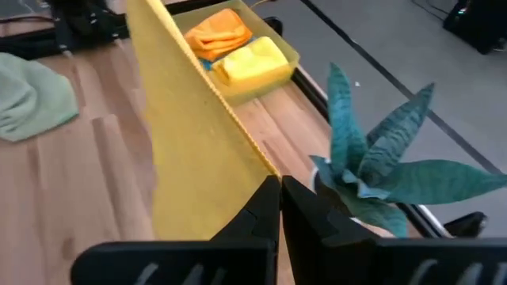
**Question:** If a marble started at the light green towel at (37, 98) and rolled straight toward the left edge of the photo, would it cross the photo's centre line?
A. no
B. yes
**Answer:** A

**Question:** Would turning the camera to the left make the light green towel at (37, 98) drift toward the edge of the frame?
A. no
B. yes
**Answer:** A

